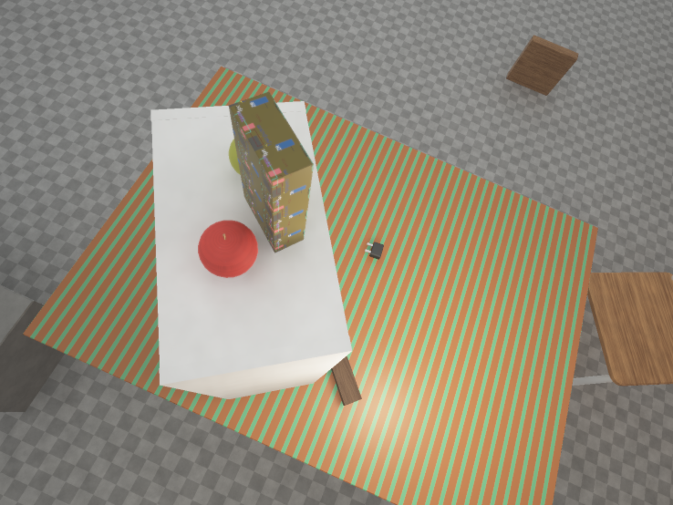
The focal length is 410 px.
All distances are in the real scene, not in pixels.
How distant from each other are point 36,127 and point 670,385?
3.427 m

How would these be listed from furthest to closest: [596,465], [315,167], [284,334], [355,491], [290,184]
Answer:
1. [596,465]
2. [355,491]
3. [315,167]
4. [284,334]
5. [290,184]

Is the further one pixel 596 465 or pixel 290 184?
pixel 596 465

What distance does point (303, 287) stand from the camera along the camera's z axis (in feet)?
1.636

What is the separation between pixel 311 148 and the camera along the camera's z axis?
0.571 m

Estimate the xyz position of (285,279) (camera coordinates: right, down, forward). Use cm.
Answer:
(-6.1, 3.3, 50.0)

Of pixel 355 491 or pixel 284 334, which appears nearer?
pixel 284 334

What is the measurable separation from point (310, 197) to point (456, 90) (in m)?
2.334

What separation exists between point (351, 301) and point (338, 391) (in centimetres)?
24.1

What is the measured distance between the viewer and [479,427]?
107.0 cm

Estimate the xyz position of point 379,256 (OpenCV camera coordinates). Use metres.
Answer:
(0.124, 0.012, 1.181)

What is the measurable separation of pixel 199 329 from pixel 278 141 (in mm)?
236

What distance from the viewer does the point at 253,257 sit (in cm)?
46.5

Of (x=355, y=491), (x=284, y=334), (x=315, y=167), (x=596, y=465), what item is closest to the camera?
(x=284, y=334)

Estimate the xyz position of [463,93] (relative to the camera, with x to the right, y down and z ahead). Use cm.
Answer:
(79.1, -99.0, 253.5)

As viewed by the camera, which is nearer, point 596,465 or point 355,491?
point 355,491

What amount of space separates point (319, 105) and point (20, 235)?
5.324ft

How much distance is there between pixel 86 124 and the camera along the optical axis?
2131mm

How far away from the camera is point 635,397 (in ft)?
6.485

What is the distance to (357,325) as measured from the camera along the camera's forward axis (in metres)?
1.125

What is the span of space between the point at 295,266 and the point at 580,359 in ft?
6.618

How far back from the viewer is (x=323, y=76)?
8.016ft

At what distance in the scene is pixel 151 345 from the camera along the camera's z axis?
1.042 m
